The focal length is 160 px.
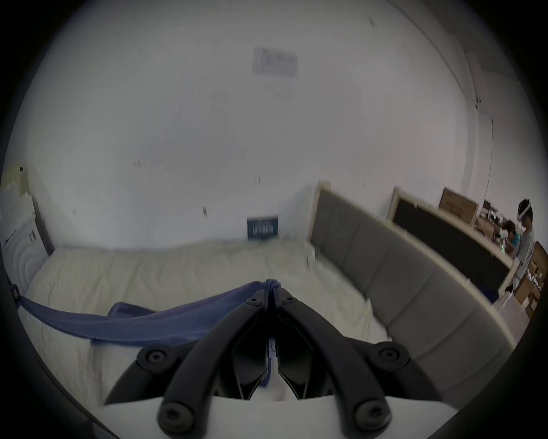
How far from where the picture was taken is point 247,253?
75.4 centimetres

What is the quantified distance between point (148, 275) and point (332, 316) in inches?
28.90

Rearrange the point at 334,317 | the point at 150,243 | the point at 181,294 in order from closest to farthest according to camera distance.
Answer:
the point at 334,317, the point at 181,294, the point at 150,243

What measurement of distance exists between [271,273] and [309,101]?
0.834 metres

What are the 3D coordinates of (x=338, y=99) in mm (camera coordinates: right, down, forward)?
(354, -664, 687)

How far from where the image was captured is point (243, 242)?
2.757 feet

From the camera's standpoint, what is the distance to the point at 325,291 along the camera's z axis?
529 mm

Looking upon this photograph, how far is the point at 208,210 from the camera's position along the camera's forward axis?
30.74 inches

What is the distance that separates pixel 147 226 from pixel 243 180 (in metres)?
0.582

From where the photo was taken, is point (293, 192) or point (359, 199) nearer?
point (293, 192)

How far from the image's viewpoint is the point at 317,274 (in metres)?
0.606

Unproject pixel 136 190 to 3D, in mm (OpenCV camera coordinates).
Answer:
(-699, -147, 618)

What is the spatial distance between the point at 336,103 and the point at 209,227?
0.965 meters

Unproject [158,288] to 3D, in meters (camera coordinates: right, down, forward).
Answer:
(-0.449, 0.264, 0.488)

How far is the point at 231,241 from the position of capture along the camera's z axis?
0.843 meters

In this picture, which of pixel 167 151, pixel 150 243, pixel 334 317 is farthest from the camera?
pixel 150 243

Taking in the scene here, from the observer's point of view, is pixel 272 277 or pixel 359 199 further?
pixel 359 199

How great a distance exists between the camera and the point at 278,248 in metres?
0.802

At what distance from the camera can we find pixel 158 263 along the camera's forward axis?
613mm

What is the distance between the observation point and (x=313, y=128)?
737 millimetres

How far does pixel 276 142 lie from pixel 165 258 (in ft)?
2.540

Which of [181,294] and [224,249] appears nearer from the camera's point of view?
[181,294]

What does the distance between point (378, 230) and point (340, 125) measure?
64.5 cm
